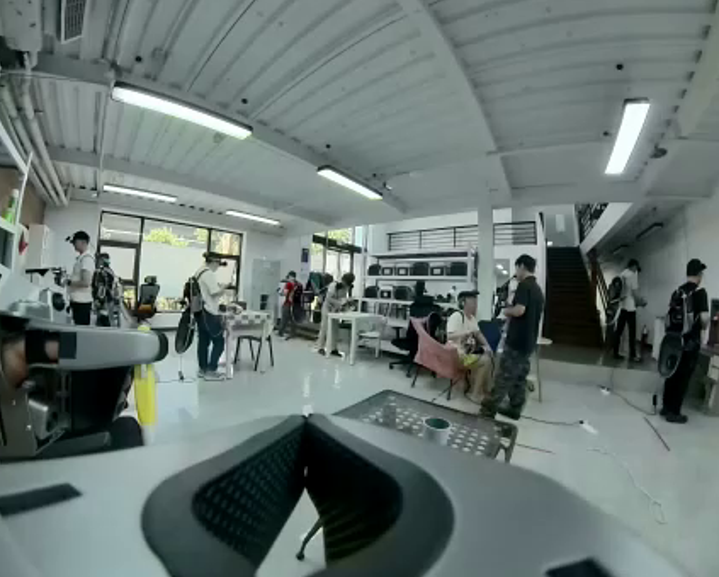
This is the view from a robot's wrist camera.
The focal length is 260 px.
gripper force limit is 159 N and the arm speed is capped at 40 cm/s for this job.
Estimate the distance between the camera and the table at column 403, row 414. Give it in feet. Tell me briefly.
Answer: Close to 3.4 feet.
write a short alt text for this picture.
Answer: people with backpacks and headgear working around tables in a bright white workshop.
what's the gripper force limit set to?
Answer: 159 N
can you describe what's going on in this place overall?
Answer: it's a bright, white workshop-like room with people standing around, several of them wearing backpacks and headgear. there are tables, chairs and a shelf of dark cases, with big windows on the left and a staircase on the right. parts of some grey and black equipment fill the foreground.
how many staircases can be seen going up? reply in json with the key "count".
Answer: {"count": 1}
